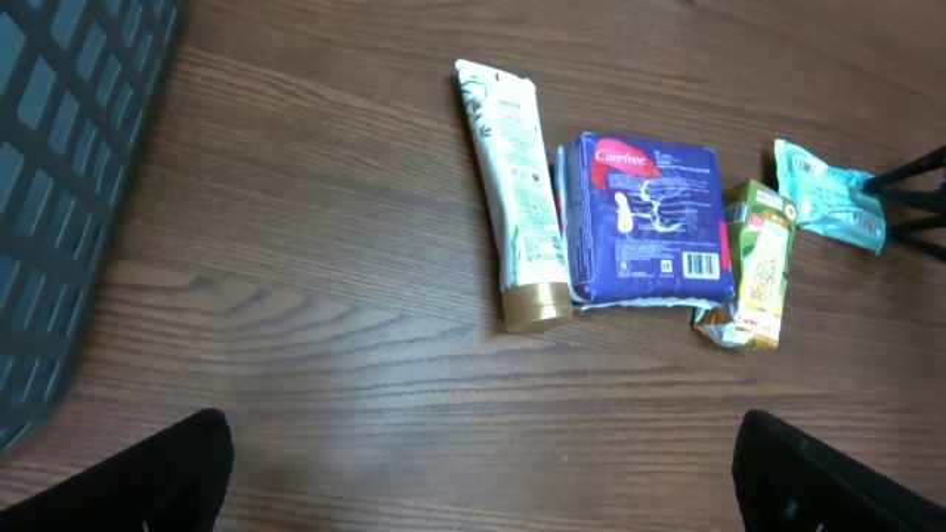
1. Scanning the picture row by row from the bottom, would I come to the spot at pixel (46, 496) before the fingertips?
yes
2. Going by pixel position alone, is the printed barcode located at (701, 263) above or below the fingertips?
above
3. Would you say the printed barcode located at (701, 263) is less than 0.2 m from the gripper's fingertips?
no
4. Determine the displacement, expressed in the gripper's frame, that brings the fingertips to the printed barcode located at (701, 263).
0.165 m to the right, 0.080 m down, 0.245 m forward
